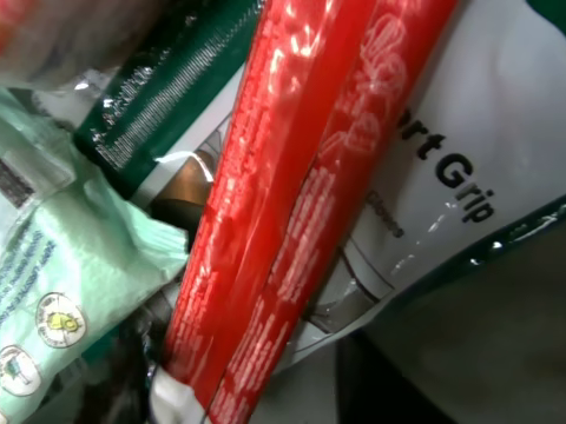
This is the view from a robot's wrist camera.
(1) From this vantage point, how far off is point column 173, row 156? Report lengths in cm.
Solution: ~7.6 cm
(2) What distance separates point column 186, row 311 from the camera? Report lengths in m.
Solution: ~0.070 m
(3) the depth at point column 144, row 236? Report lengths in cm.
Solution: ~7.9 cm
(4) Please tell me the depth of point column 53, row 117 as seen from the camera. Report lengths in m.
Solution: ~0.078 m
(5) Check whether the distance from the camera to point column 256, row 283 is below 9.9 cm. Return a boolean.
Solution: True
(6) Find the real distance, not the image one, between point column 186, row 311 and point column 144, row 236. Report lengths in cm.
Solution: ~2.0 cm
